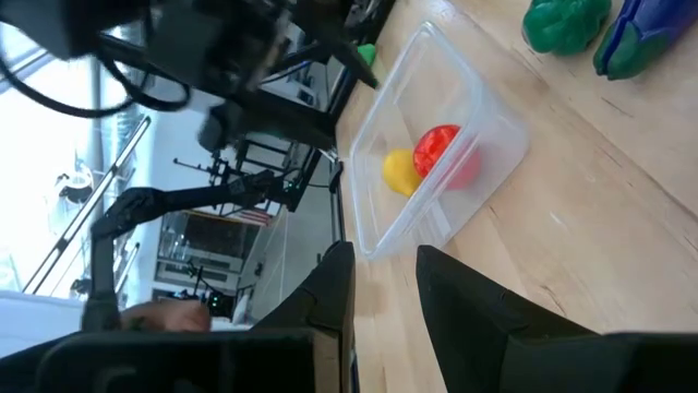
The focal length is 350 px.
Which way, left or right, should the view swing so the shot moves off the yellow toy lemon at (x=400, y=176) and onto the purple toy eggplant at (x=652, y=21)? Right.
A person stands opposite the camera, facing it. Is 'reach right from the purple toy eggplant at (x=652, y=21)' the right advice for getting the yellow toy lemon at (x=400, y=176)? Yes.
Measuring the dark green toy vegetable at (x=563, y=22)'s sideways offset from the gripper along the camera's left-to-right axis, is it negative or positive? Positive.
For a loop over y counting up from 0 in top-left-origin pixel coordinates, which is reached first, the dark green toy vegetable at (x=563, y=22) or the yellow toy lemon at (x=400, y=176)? The dark green toy vegetable.
